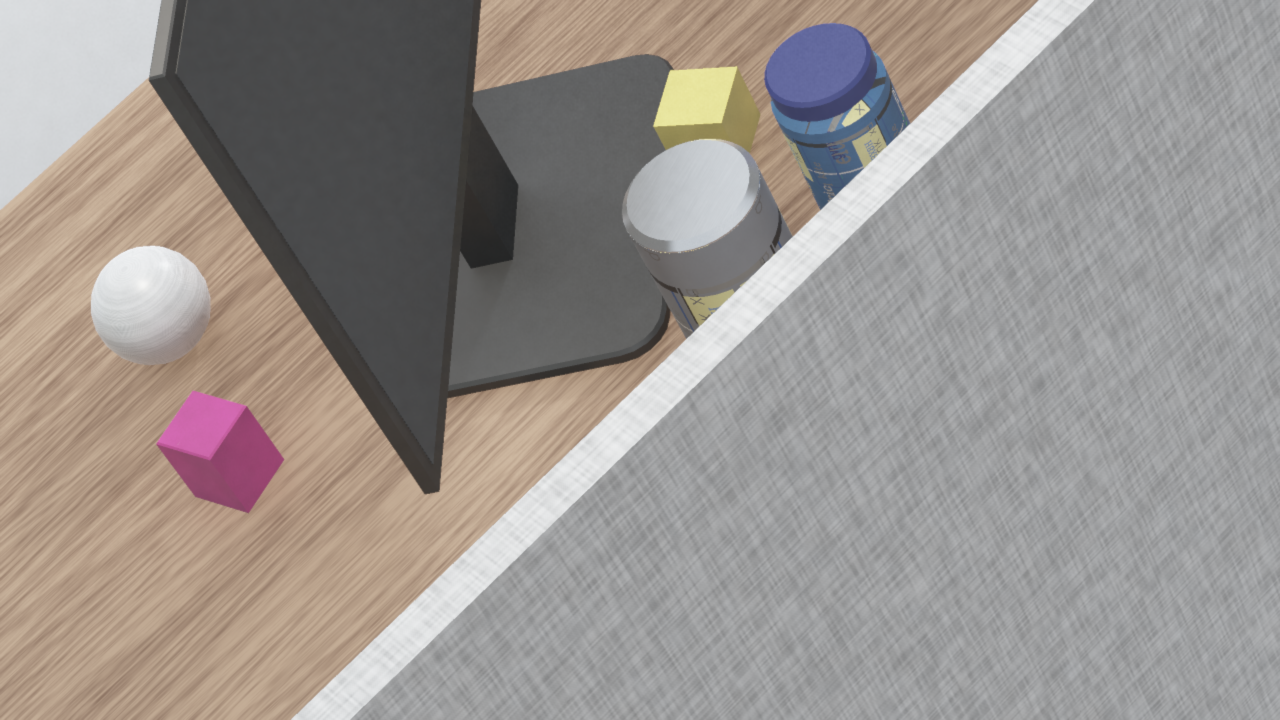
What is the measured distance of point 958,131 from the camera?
1.436m

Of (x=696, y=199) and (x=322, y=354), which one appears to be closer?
(x=696, y=199)

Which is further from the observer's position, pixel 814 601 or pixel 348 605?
pixel 348 605

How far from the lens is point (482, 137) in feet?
6.669

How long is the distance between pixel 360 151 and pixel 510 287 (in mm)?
230

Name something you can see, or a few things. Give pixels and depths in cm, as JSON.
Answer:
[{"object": "monitor", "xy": [417, 176], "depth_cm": 189.0}, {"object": "block", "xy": [220, 451], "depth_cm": 197.7}]

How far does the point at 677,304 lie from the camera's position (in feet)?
6.267

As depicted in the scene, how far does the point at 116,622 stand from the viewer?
1.993 meters

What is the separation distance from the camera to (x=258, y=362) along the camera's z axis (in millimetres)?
2077

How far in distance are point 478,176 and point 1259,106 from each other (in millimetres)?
575

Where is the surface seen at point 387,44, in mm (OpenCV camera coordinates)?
(-128, -160, 1885)

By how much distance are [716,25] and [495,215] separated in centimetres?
18.7

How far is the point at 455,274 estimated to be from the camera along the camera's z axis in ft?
6.292

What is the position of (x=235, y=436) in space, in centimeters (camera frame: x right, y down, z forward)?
(-21.6, 4.1, 198.4)

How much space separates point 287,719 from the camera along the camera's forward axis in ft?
6.264

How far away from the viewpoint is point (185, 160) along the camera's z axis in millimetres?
2203

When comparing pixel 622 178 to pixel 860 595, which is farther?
pixel 622 178

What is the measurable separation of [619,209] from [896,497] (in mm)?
554
